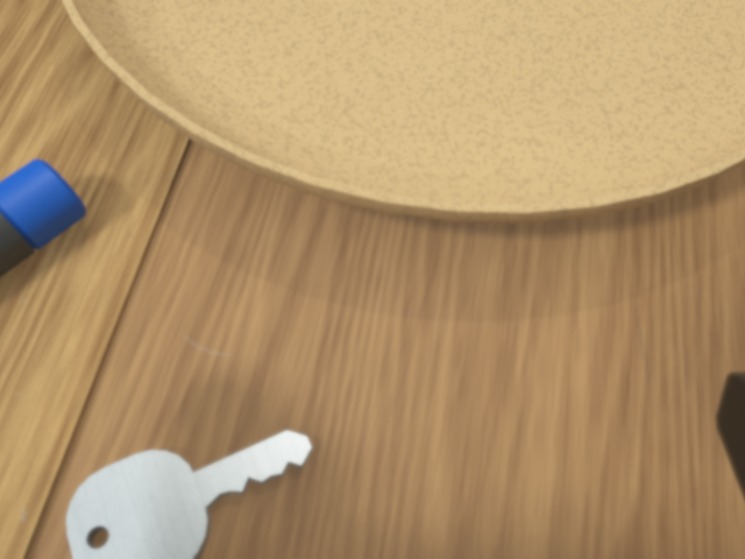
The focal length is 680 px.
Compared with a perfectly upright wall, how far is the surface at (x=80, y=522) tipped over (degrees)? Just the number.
90
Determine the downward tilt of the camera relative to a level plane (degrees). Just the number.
61
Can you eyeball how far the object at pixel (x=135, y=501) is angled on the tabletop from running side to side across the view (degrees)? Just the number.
25
